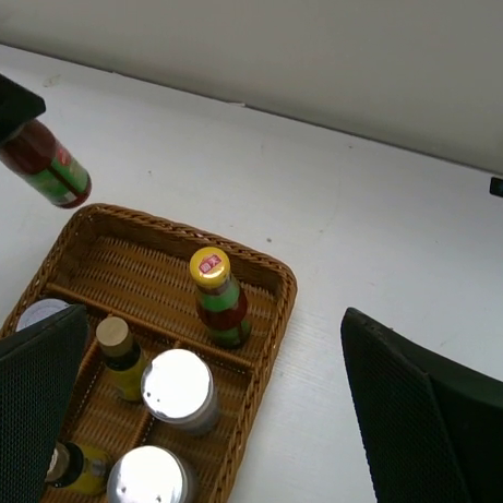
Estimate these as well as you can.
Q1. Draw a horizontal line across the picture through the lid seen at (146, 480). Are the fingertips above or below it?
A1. The fingertips appear above the lid seen at (146, 480) in the picture.

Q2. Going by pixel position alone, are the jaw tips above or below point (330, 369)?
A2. The jaw tips appear above point (330, 369) in the picture.

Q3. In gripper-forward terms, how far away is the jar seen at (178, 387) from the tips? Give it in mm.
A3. 63 millimetres ahead.

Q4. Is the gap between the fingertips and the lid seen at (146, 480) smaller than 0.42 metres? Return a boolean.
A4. True

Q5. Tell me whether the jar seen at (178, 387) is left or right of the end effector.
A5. It's left for the jar seen at (178, 387).

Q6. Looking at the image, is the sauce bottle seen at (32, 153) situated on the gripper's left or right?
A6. Looks like left.

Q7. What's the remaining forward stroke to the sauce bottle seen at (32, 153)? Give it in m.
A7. 0.242 metres.

